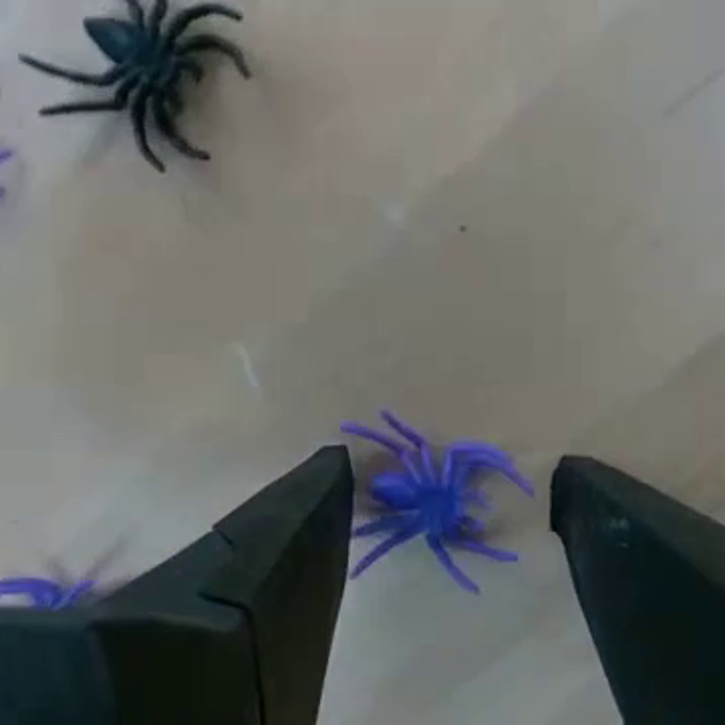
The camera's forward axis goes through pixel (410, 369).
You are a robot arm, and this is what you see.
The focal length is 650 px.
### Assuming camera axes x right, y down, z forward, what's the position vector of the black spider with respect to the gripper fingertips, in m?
-0.049, -0.066, -0.016

